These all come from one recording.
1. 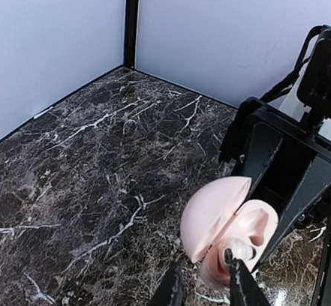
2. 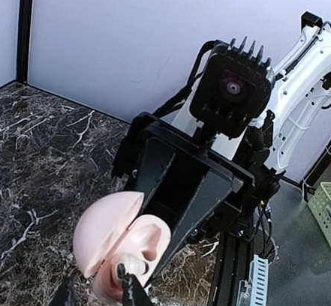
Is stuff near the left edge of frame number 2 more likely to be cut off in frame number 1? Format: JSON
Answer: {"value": "no"}
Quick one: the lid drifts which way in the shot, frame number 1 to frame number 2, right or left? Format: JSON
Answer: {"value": "left"}
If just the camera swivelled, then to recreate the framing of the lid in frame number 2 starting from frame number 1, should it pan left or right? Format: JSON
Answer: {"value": "right"}
